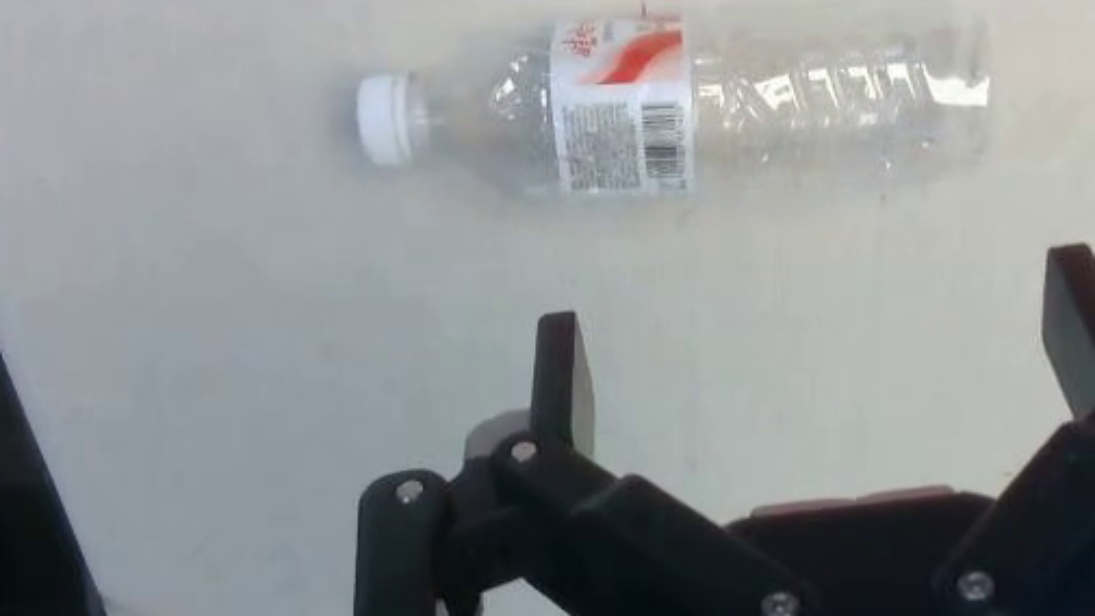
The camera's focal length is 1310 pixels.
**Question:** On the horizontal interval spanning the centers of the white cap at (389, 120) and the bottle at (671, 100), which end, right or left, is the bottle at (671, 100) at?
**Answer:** Right.

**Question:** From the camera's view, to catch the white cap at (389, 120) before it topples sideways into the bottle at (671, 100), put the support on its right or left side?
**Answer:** Right.

